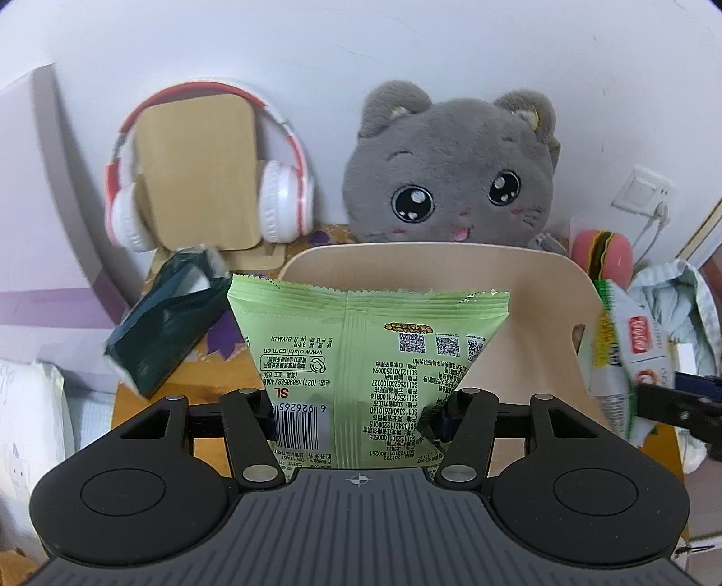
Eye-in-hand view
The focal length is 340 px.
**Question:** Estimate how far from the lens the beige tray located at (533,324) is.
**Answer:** Approximately 35.0 centimetres.

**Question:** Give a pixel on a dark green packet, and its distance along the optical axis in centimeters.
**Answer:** (167,315), 28.5 centimetres

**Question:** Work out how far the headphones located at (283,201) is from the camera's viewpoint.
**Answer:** 30.9 centimetres from the camera.

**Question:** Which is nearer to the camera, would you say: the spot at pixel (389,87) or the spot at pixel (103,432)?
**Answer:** Going with the spot at pixel (389,87).

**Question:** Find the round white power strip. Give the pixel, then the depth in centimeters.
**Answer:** This photo doesn't show any round white power strip.

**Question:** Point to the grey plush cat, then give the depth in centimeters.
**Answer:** (451,180), 30.9 centimetres

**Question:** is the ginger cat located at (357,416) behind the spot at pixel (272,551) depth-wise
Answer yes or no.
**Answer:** I can't tell, because I don't see any ginger cat.

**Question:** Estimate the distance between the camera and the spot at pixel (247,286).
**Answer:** The camera is 12.4 centimetres from the spot at pixel (247,286).

